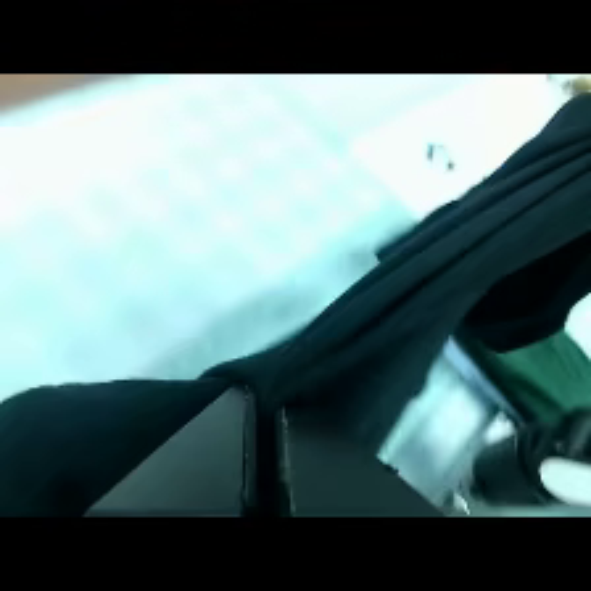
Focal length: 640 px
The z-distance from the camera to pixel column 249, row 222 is 78 cm.
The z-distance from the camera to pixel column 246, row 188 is 80 cm.
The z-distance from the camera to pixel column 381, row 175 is 91 cm.
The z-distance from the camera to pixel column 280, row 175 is 83 cm.
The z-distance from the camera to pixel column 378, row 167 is 91 cm.
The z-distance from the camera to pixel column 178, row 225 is 74 cm.
